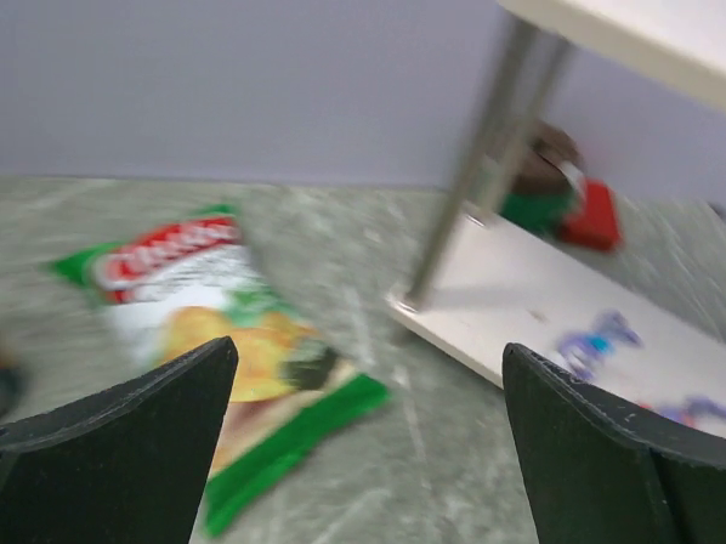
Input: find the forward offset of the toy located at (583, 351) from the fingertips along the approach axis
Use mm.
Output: Roughly 140 mm ahead of the tips.
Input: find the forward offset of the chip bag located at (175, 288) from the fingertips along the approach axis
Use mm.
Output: Roughly 169 mm ahead of the tips.
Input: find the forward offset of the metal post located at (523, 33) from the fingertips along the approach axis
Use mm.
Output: Roughly 191 mm ahead of the tips.
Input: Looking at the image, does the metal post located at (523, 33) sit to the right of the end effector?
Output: yes
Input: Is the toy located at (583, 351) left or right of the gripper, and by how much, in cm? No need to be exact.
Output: It's 17 cm right.
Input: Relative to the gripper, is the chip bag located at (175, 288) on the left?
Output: yes
